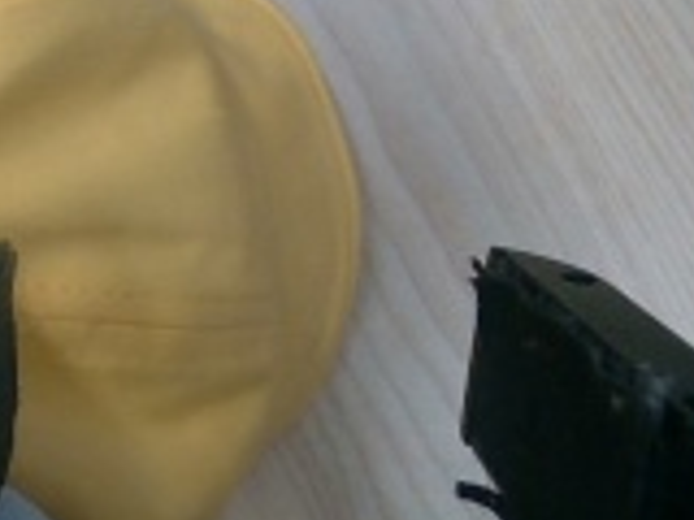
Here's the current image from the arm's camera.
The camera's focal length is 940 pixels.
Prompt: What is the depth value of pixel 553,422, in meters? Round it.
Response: 0.09

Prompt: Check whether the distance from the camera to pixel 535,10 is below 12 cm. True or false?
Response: False.

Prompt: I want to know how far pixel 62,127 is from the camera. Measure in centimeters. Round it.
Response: 15

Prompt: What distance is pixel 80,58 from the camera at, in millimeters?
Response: 149

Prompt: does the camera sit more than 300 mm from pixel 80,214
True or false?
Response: False.

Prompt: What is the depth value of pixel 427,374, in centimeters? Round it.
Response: 26

